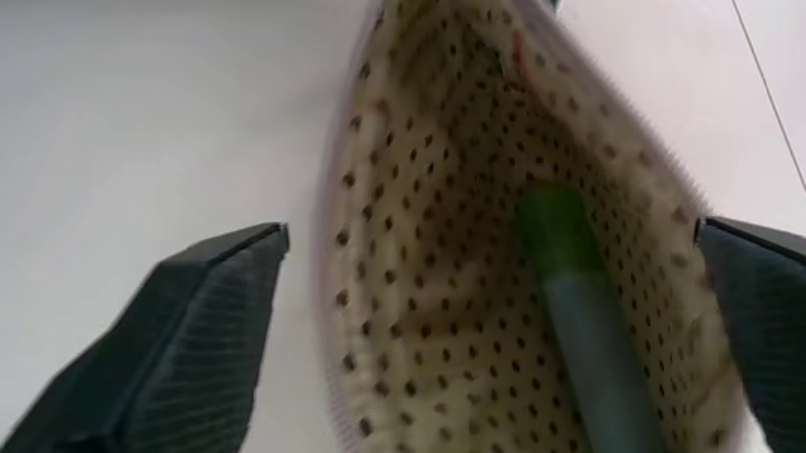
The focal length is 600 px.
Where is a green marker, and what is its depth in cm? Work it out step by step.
Pixel: (545, 234)
Edge pixels: (564, 364), (630, 343)
Span in the image = √((630 − 564)² + (364 − 343)²) = 69 px
Physical span ≈ 2.1 cm
Distance = focal length × physical span / span in the image = 600 × 2.1 / 69 = 18.3 cm
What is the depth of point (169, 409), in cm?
6.2
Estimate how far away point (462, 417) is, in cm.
17.6
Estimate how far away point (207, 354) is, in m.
0.070
